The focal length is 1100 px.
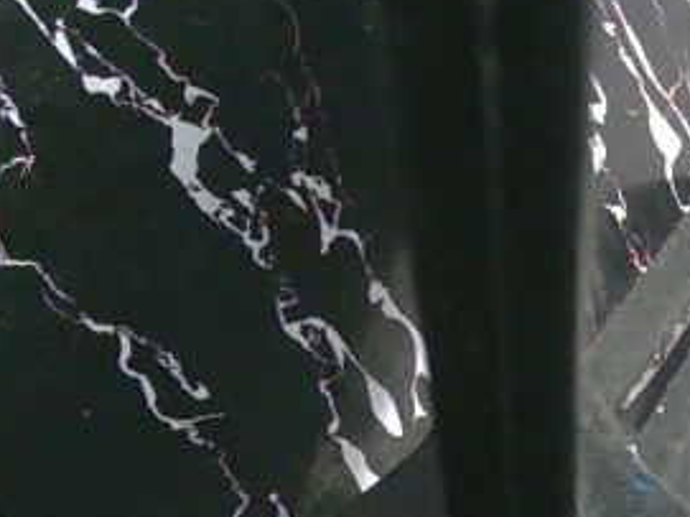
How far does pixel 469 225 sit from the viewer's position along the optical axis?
4.8 cm

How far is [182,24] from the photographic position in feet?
0.805

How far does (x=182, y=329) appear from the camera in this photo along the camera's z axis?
0.746 feet

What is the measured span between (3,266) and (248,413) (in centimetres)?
5.6

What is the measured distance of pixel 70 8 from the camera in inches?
9.00

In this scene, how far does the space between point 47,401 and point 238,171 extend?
0.214 ft

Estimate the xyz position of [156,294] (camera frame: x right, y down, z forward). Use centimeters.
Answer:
(-3.5, 0.7, 22.5)

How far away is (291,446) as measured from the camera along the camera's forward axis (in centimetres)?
23.7

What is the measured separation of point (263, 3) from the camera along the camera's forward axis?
0.856 feet

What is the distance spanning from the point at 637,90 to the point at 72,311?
8.56 inches

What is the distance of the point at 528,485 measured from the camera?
0.060m

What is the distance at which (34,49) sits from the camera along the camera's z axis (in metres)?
0.222

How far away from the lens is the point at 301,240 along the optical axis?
0.252 m

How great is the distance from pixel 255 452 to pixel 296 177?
0.207ft

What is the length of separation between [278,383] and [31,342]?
53 mm

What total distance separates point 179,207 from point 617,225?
154 millimetres

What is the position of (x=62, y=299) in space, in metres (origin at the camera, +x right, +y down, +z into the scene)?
(-0.050, 0.007, 0.213)

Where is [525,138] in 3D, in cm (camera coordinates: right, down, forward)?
(0.8, -0.5, 4.5)
